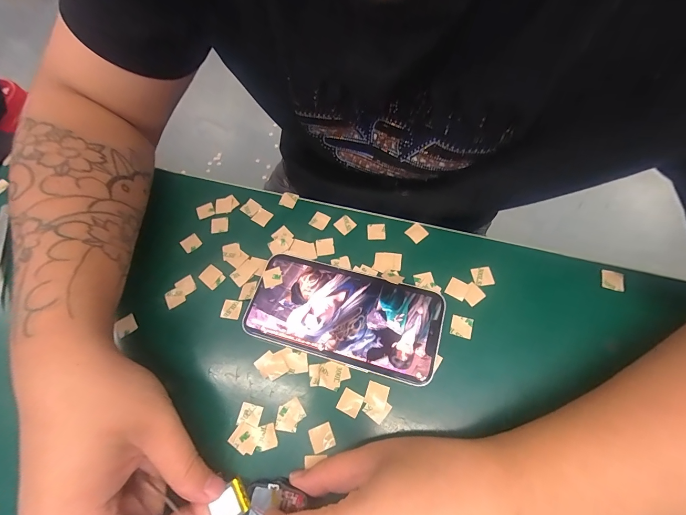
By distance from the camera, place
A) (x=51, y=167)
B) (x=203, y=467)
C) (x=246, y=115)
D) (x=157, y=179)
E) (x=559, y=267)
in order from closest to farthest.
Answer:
(x=203, y=467) < (x=51, y=167) < (x=559, y=267) < (x=157, y=179) < (x=246, y=115)

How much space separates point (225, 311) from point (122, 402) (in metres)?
0.098

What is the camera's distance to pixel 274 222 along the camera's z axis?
0.296 meters

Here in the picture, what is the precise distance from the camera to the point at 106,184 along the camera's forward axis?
0.246m

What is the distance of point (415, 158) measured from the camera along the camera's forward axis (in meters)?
0.257

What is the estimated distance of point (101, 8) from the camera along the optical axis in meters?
0.228

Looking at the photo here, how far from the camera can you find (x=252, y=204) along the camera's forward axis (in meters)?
0.305

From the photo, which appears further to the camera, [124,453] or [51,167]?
[51,167]

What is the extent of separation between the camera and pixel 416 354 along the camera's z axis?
231mm

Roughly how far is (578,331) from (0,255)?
48.7 cm

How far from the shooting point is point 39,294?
0.187 meters

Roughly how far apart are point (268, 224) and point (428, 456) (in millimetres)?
216

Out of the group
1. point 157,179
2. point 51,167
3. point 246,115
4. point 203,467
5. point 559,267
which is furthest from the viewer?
point 246,115

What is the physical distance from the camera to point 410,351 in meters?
0.232

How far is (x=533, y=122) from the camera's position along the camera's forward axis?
0.191m

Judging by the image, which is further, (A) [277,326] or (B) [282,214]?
(B) [282,214]

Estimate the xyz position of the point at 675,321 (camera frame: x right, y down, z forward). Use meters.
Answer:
(0.236, 0.046, 0.231)

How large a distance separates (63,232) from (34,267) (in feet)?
0.091

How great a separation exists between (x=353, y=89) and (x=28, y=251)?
23.4 centimetres

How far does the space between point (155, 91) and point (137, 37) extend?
51 mm

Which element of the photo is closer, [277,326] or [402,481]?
[402,481]

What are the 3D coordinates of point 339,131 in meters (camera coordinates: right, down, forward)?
(-0.003, -0.108, 0.280)

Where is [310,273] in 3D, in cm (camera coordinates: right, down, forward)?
(-2.7, 1.3, 26.3)
